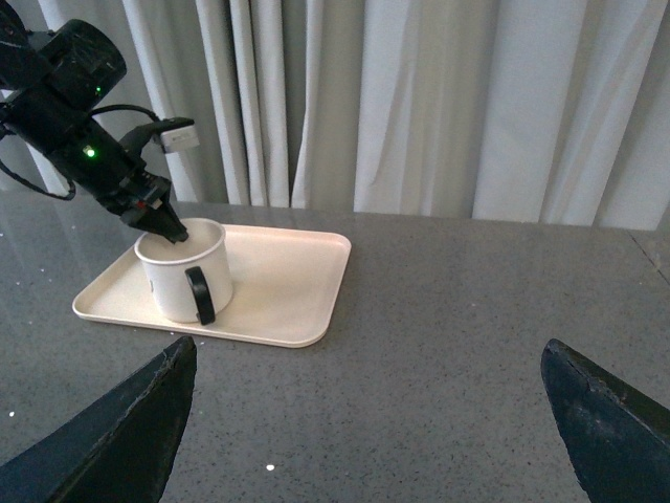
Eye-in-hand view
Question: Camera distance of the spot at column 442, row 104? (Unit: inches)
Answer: 22.0

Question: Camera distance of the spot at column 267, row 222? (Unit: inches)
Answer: 26.7

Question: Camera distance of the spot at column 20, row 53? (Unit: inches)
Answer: 12.1

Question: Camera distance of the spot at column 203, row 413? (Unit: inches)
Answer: 14.6

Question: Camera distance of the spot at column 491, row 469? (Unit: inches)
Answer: 12.6

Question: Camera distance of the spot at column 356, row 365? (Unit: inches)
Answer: 16.3

